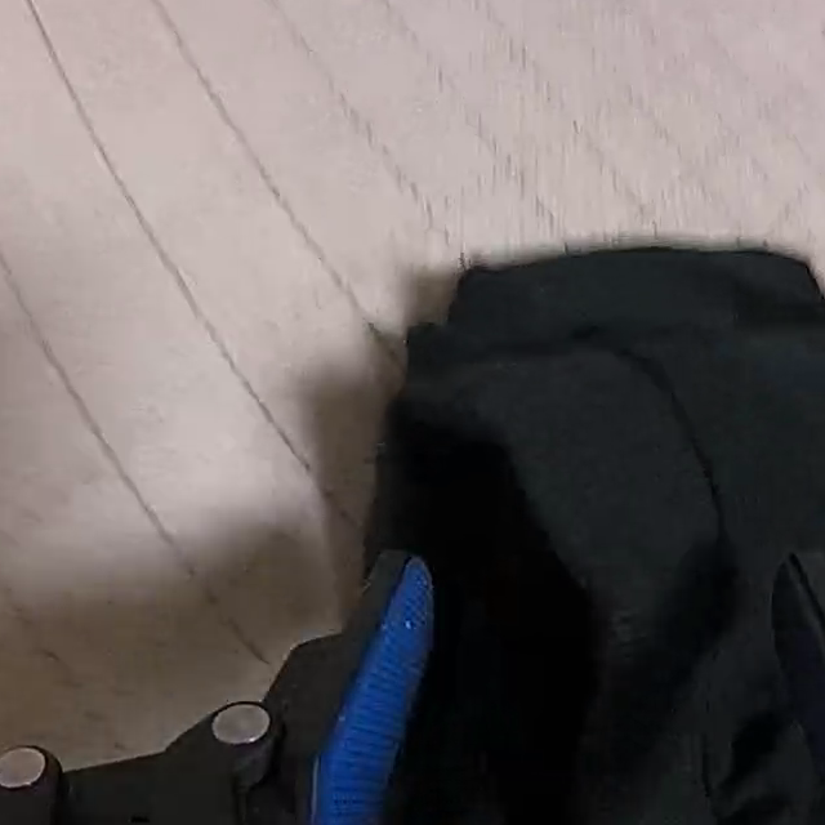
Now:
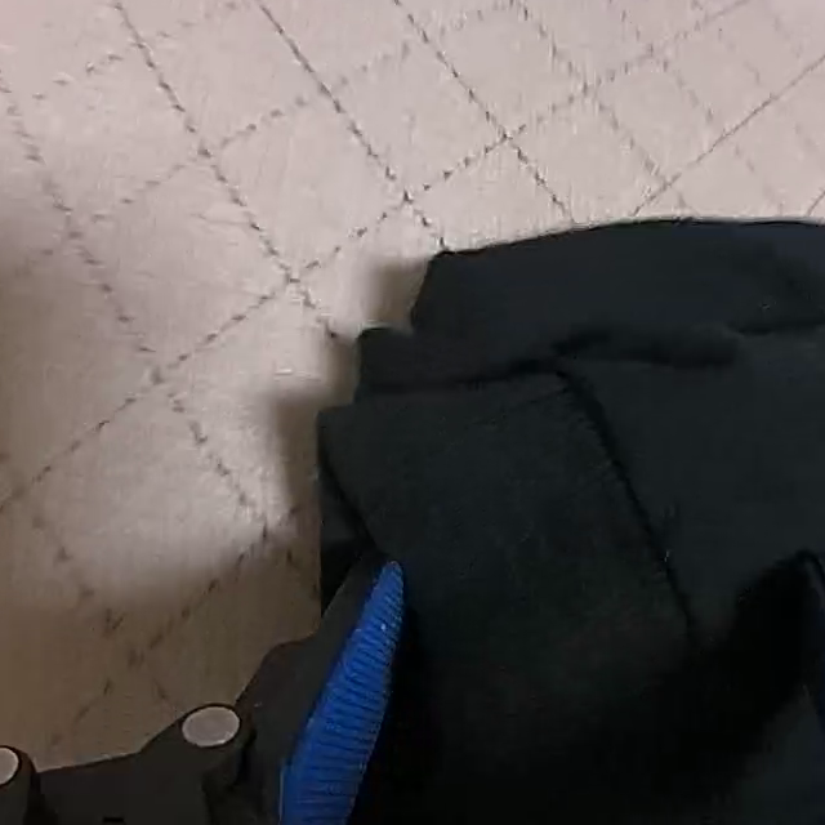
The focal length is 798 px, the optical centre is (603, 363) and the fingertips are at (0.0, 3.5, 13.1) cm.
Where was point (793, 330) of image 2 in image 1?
[755, 345]
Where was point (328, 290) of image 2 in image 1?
[371, 295]
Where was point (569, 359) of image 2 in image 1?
[571, 364]
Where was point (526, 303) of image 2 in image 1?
[538, 310]
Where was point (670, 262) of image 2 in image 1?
[651, 281]
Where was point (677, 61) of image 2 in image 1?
[650, 100]
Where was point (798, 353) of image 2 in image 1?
[760, 367]
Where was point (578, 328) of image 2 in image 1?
[578, 335]
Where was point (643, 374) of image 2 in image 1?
[629, 383]
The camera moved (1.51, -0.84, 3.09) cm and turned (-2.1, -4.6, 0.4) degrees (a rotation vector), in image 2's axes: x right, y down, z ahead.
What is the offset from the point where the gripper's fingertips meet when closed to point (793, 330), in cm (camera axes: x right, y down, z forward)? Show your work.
In image 1: (755, 345)
Lens distortion: too large to triangulate
Depth ≈ 18.3 cm
Right of the camera = (x - centre x) · depth / focal length = (793 - 603) · 18.3 / 798 = 4.4 cm
Down from the camera = (y - centre y) · depth / focal length = (330 - 363) · 18.3 / 798 = -0.8 cm
Offset = (right, down, depth) - fingertips = (4.4, -0.8, 18.3) - (0.0, 3.5, 13.1) = (4.4, -4.3, 5.2) cm
Between the fingers? no
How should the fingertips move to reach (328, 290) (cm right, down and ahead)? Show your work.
In image 1: (371, 295)
Lens distortion: small
Corrected for the turn = (371, 295) rotated by (2.1, 4.6, -0.4) degrees = (438, 268)
Shift in x = 438 - 328 = 110 px
Pixels from centre = 438 - 603 = -165 px
Depth = (focal length · move right - pixels from centre · move ahead) / shift = (798 · 1.51 - (-165) · 3.09) / 110 = (1204.98 - (-509.85)) / 110 = 1714.83 / 110 = 15.6 cm
Right of the camera ≈ -5.6 cm
Down from the camera ≈ -1.5 cm
Offset = (right, down, depth) - fingertips = (-5.6, -1.5, 15.6) - (0.0, 3.5, 13.1) = (-5.6, -5.0, 2.5) cm
Between the fingers? no
